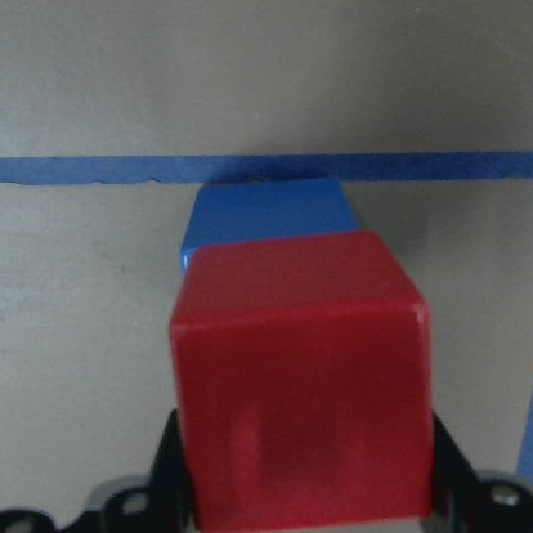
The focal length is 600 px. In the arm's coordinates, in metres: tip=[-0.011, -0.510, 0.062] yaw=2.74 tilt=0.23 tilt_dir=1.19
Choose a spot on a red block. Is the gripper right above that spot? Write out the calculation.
Red block: at (299, 384)
Where the gripper would land: (288, 317)
Error right in the image ≈ -0.002 m
Error up in the image ≈ 0.037 m (measured in the arm's xy plane; from this camera angle, the point appears below the landing spot)
Image right, in the arm's axes = (cos(yaw), sin(yaw)) = (cos(2.74), sin(2.74)) = (-0.920, 0.391)
Image up, in the arm's axes = (-sin(yaw), cos(yaw)) = (-0.391, -0.920)
Move = error right × image right + error up × image up = -0.002 × (-0.920, 0.391) + 0.037 × (-0.391, -0.920) = (-0.013, -0.035) m
New position = tip + move = (-0.011, -0.510) + (-0.013, -0.035) = (-0.024, -0.545) m
Distance to move = √((-0.013)² + (-0.035)²) = 0.037 m
Lined up (within 0.02 m)? 0.037 ≥ 0.02, so no
